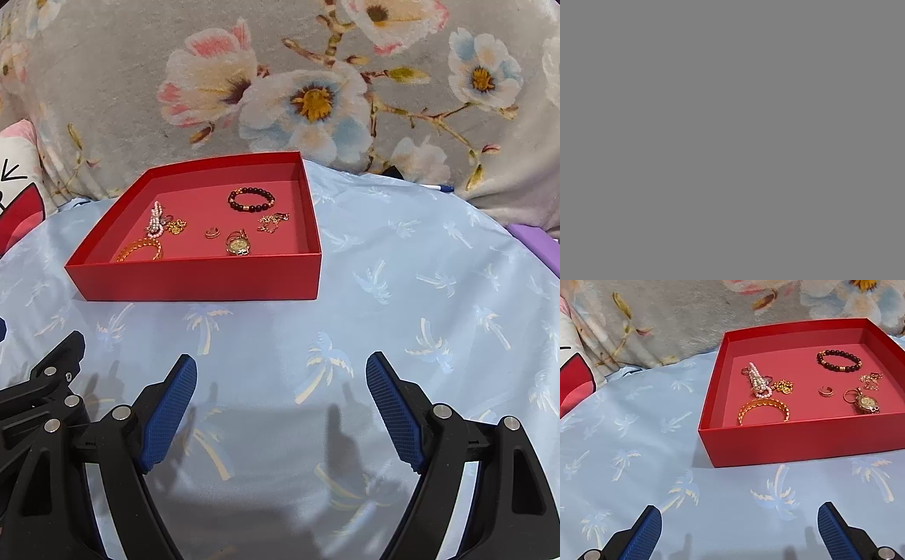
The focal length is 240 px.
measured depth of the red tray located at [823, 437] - 19 centimetres.
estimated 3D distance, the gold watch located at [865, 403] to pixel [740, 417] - 14 centimetres.
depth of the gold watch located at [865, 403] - 23 centimetres.
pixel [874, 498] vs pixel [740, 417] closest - Pixel [874, 498].
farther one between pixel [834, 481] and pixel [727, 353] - Pixel [727, 353].
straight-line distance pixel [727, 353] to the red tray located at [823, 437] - 23 centimetres.
